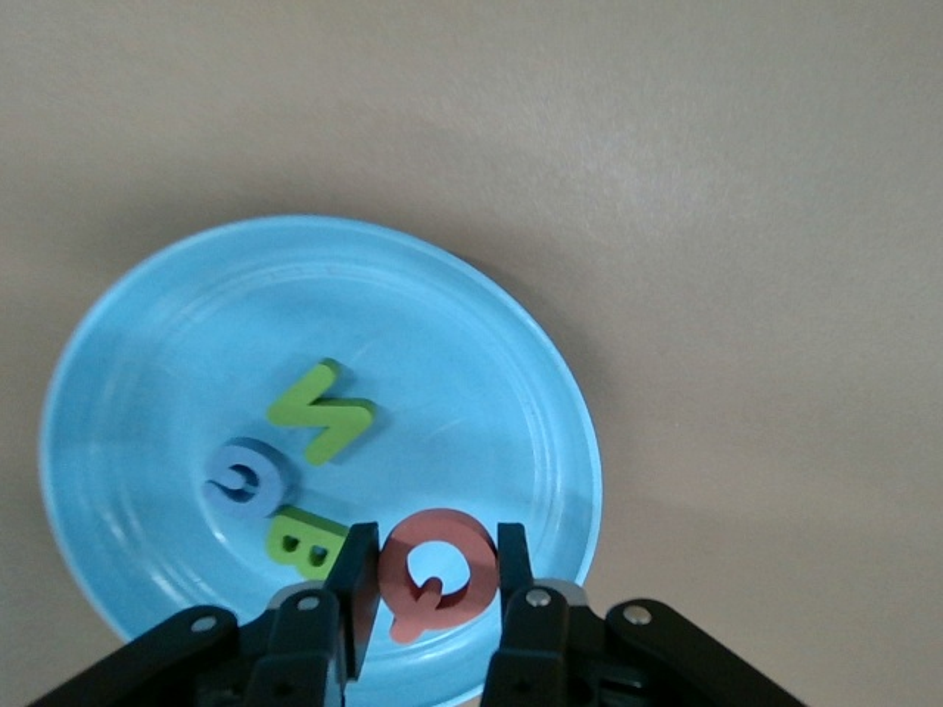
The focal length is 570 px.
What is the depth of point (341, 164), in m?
0.197
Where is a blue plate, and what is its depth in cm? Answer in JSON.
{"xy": [174, 367], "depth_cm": 21.0}
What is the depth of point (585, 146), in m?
0.194
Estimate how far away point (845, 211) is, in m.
0.197
